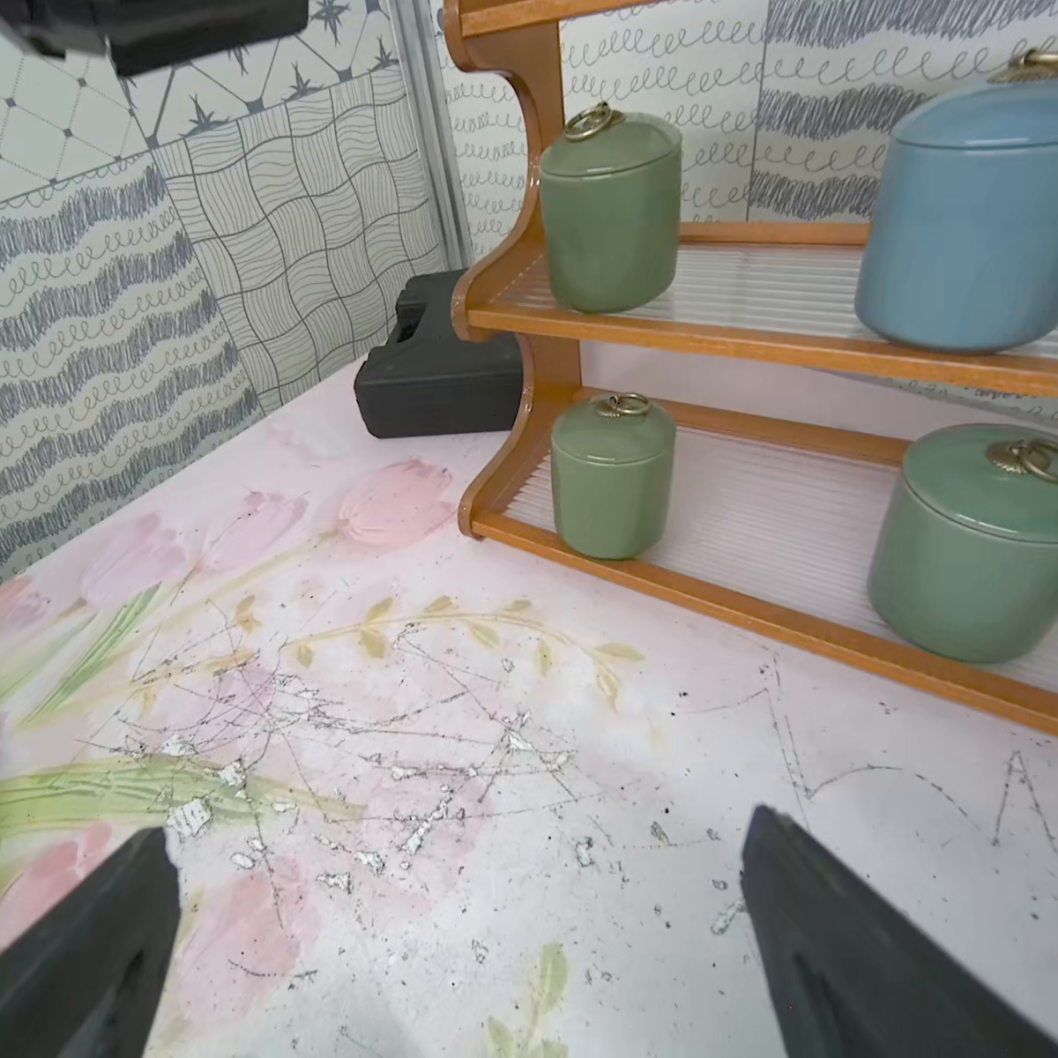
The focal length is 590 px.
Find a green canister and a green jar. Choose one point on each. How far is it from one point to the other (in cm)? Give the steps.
Green canister: at (614, 435), depth ≈ 34.9 cm
Green jar: at (1007, 509), depth ≈ 25.5 cm
Offset across the image ≈ 15.1 cm
Depth offset = 34.9 − 25.5 = 9.4 cm
Distance = √(offset across the image² + depth offset²) = √(15.1² + 9.4²) = 17.8 cm
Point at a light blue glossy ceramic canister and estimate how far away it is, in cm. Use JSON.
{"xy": [1007, 167], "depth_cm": 20.7}
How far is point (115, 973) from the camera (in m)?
0.082
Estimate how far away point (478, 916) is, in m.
0.282
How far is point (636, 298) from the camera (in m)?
0.333
